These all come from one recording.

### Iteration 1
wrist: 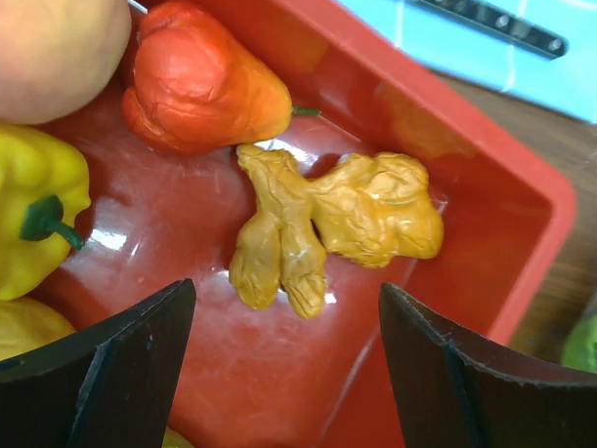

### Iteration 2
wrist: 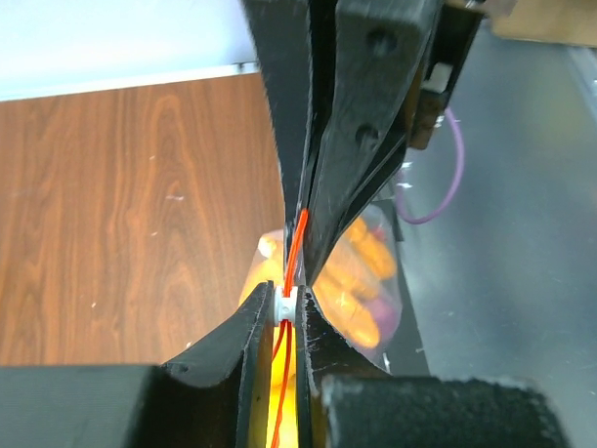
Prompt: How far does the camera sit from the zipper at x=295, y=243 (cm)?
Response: roughly 14.7 centimetres

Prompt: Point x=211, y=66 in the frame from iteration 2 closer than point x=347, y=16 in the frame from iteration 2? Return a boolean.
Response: false

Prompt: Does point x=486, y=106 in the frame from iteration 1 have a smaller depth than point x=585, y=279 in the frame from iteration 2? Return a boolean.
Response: true

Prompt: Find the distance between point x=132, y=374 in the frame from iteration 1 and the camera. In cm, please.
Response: roughly 9.4 centimetres

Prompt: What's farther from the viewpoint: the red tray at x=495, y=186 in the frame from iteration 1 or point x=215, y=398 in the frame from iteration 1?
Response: point x=215, y=398 in the frame from iteration 1

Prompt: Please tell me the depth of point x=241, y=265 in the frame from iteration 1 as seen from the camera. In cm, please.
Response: roughly 19.9 centimetres

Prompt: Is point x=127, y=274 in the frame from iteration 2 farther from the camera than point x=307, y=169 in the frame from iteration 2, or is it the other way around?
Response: point x=127, y=274 in the frame from iteration 2

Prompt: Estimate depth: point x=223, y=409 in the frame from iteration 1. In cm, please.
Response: roughly 23.2 centimetres

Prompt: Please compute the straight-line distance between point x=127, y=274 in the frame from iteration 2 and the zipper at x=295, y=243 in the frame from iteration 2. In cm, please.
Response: roughly 44.0 centimetres

